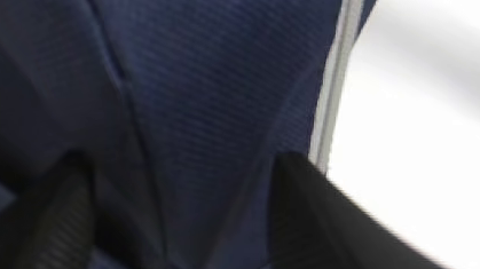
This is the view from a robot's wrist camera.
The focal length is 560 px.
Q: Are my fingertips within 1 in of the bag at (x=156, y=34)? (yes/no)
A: no
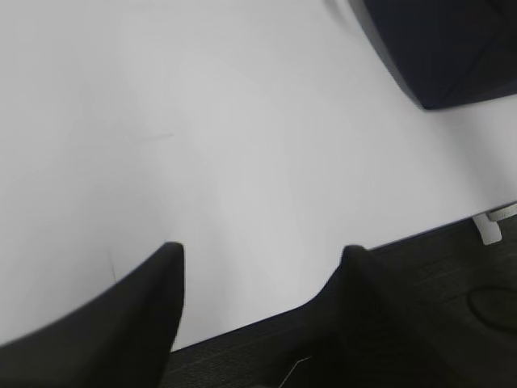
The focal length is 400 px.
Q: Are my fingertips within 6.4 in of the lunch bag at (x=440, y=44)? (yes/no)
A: no
